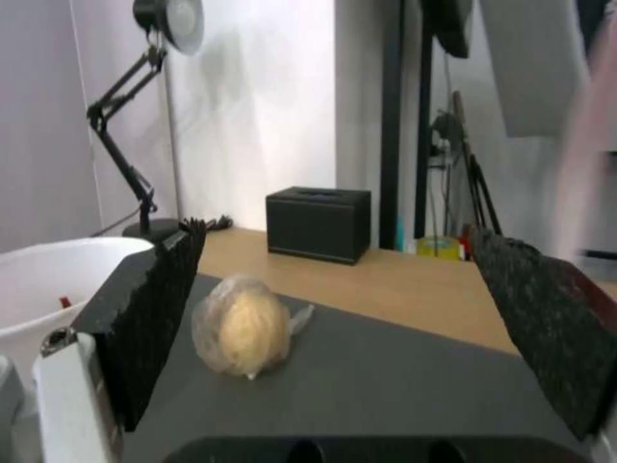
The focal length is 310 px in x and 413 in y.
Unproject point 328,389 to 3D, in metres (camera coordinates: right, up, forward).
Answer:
(0.021, -0.123, 0.331)

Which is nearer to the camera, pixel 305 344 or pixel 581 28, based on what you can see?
pixel 305 344

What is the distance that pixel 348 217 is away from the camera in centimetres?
57.8

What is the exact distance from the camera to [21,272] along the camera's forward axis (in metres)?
0.384

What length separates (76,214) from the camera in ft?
3.555

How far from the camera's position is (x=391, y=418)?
29.3cm

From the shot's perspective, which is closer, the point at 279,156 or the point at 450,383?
the point at 450,383

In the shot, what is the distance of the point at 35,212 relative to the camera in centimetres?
97.3

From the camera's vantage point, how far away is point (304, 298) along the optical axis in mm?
497

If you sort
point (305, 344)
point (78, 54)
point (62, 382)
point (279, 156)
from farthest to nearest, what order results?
point (78, 54) → point (279, 156) → point (305, 344) → point (62, 382)

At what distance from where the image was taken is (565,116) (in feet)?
4.279

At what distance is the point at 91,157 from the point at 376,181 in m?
0.999

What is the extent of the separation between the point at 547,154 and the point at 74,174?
2814 millimetres

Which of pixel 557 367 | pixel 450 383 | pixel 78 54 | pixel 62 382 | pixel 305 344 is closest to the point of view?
pixel 62 382

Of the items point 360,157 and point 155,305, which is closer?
point 155,305

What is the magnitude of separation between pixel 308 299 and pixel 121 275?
1.361ft

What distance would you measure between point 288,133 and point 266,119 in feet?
0.226

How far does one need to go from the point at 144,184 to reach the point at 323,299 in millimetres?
568

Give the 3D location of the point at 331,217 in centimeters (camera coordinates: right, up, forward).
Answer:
(4.4, 2.4, 59.4)

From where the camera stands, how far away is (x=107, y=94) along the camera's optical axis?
0.775 m

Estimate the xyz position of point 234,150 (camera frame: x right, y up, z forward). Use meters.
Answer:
(-0.201, 0.171, 0.848)

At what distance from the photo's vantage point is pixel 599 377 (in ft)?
0.235

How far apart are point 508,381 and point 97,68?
4.156 feet
